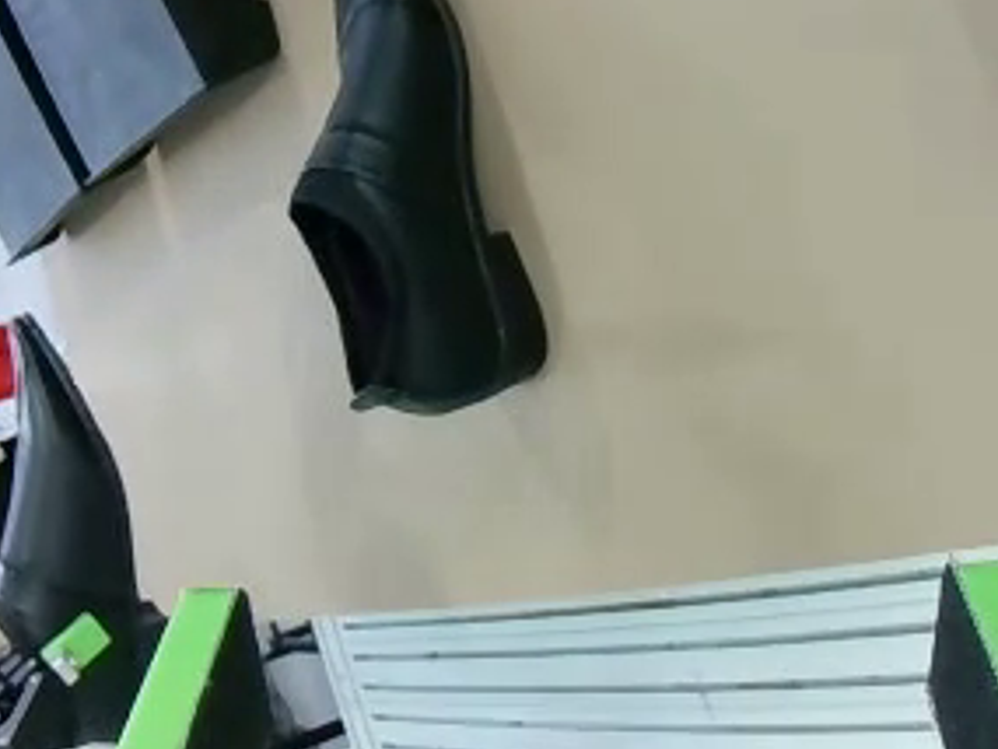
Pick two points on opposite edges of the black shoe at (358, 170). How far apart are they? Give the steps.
Real size ≈ 9.3 cm
Edge pixels: (294, 189), (469, 138)
Size in the image = √((469 − 294)² + (189 − 138)²) = 182 px
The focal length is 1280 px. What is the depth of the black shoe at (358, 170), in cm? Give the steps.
Depth = focal length × real size ÷ size in the image = 1280 × 9.3 ÷ 182 = 65.4 cm
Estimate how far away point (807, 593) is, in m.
0.724
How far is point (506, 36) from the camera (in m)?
0.629
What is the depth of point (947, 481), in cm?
48.4
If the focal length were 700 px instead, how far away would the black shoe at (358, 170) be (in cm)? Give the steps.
Depth = focal length × real size ÷ size in the image = 700 × 9.3 ÷ 182 = 35.8 cm
